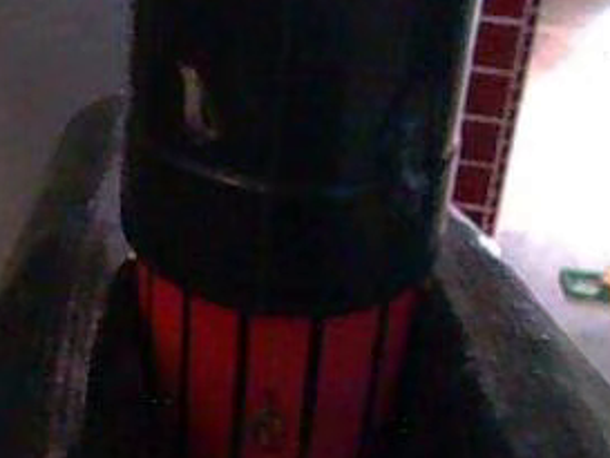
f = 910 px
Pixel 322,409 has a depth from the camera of 67 millimeters.
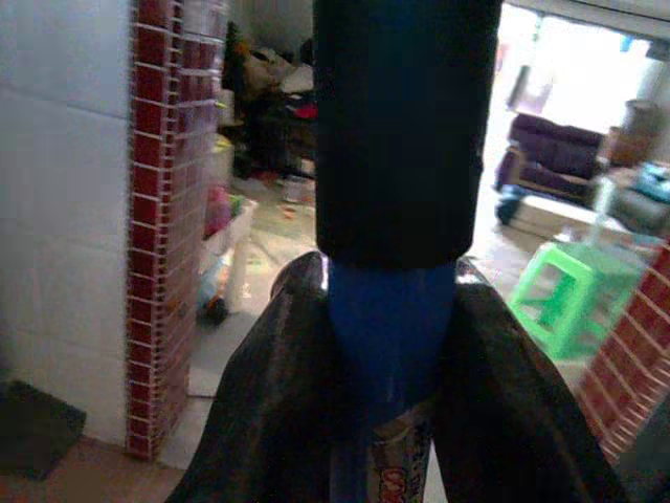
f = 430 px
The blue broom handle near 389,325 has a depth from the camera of 63 millimeters.
